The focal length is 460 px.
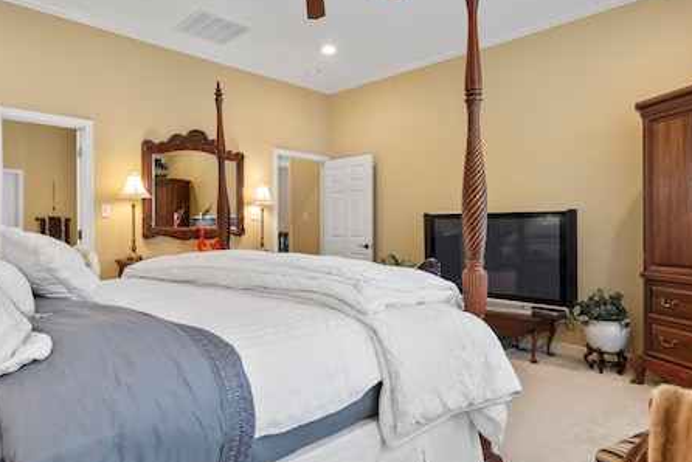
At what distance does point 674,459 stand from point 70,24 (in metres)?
4.82

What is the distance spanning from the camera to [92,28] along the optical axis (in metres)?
4.05

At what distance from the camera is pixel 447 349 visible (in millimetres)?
1625

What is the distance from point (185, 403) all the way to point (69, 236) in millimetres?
4070

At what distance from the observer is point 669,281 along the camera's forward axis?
3128mm

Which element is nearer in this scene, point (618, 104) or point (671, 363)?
point (671, 363)

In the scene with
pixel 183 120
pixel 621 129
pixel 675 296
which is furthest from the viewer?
pixel 183 120

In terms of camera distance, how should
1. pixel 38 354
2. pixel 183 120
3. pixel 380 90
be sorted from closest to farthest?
1. pixel 38 354
2. pixel 183 120
3. pixel 380 90

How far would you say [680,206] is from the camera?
3069 millimetres

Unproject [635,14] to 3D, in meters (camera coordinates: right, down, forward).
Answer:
(2.35, -1.76, 3.75)

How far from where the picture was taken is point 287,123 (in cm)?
569

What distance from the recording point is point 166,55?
15.0 feet

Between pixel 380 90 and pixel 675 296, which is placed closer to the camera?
pixel 675 296

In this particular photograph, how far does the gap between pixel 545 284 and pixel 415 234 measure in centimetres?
169

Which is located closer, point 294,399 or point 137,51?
point 294,399

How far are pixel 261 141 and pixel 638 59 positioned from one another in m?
3.75

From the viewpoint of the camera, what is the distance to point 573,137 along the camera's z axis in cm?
409

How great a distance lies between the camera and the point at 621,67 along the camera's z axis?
3.82 m

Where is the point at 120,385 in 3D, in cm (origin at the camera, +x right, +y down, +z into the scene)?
(-47, 32, 95)

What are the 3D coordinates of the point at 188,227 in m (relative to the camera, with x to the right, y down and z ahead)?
(-1.65, -0.04, 4.79)

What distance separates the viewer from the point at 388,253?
5658mm

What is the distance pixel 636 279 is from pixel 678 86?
153 centimetres

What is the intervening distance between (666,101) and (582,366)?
2121 mm
